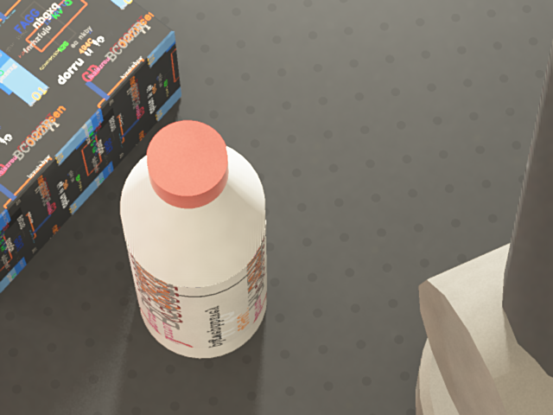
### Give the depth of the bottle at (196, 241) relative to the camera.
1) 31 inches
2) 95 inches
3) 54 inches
1

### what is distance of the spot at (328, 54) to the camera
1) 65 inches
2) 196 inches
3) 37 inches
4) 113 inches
3

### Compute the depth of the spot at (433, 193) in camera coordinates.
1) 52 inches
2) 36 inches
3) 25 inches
2

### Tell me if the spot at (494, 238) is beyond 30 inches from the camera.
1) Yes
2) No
1

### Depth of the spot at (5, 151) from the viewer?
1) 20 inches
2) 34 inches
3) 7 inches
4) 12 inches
2

